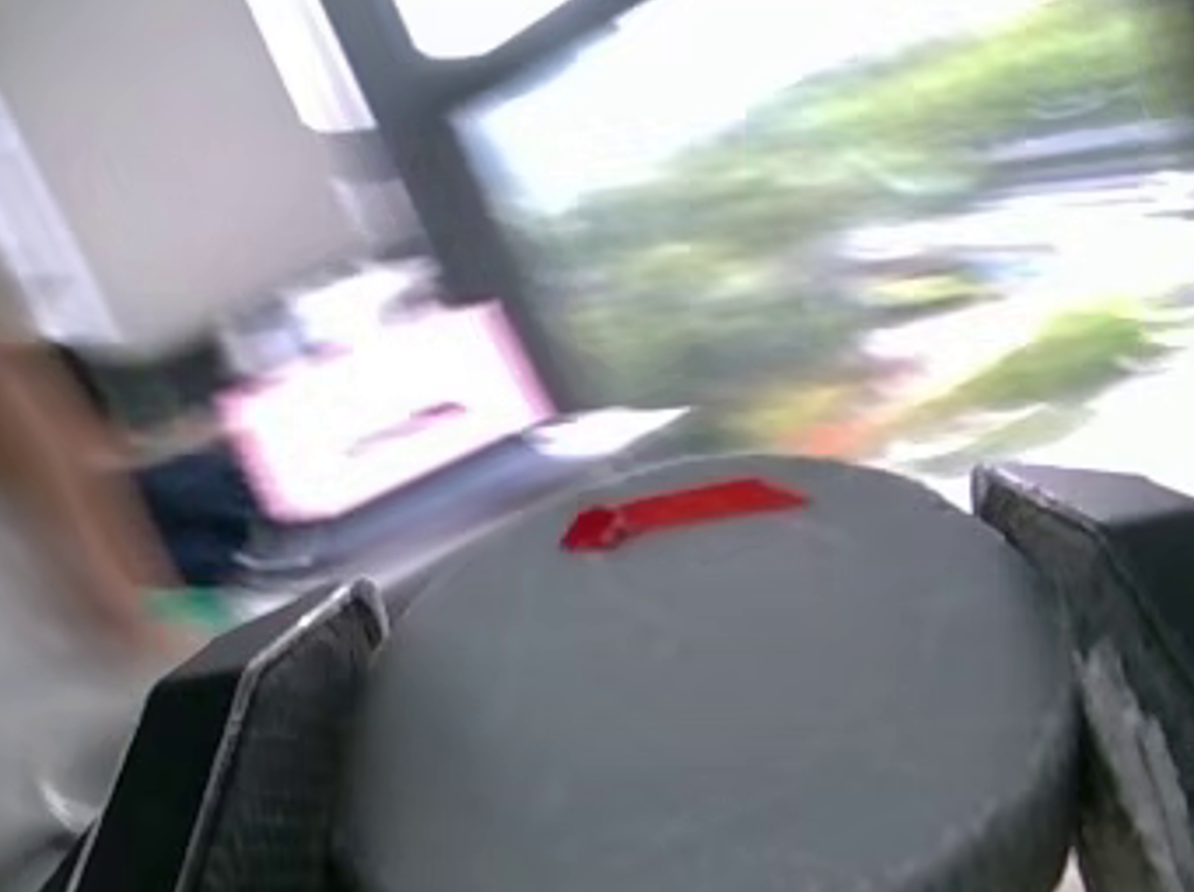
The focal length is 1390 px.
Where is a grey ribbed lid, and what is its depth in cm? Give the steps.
Position in the image: (712, 792)
Edge pixels: (355, 773), (1073, 773)
Size in pixels = 1073 - 355 = 718 px
True size ≈ 4.3 cm
Distance from the camera = focal length × true size / size in pixels = 1390 × 4.3 / 718 = 8.3 cm
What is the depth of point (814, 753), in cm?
7.9
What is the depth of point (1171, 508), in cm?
8.1
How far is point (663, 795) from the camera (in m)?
0.08
